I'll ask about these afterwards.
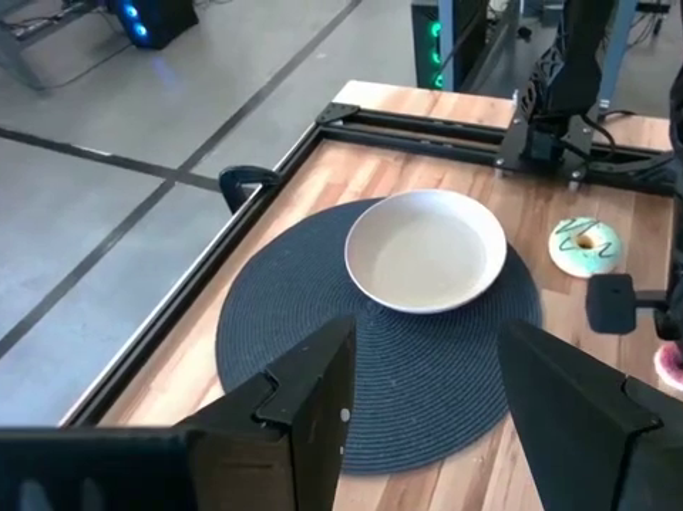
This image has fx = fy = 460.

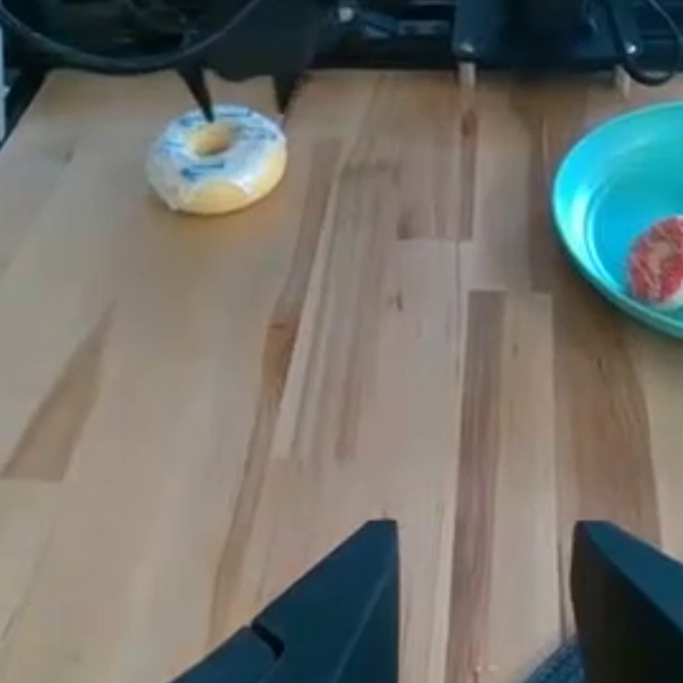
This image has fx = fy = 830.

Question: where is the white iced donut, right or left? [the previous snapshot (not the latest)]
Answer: right

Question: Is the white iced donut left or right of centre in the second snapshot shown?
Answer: left

